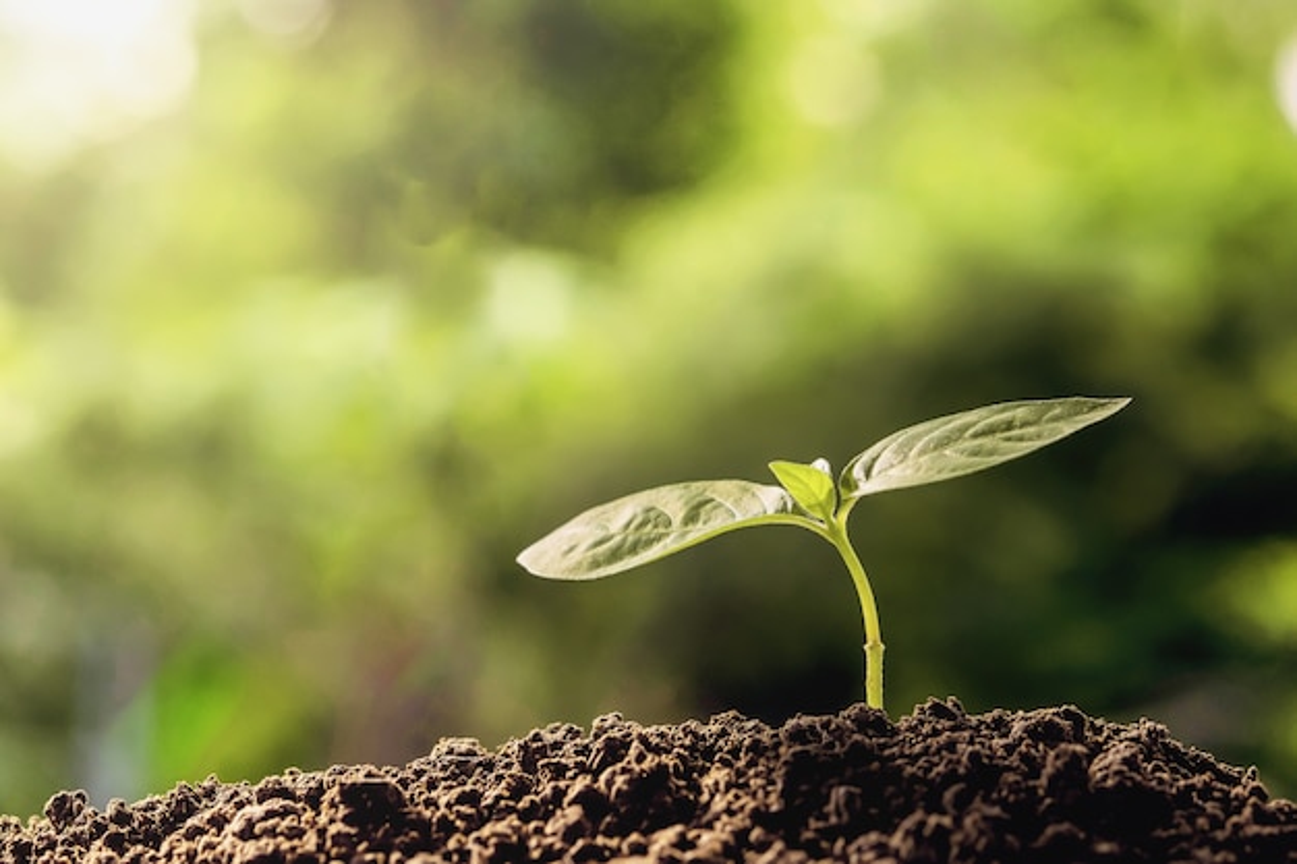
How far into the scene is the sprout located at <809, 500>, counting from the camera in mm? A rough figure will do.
177 mm
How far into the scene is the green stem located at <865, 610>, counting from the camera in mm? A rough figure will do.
184 mm
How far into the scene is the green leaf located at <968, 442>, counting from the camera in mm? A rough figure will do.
171 mm
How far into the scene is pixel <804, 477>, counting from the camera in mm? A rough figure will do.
177 mm
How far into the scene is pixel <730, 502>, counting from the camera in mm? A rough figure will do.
174 mm
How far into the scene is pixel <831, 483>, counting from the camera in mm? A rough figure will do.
179 mm
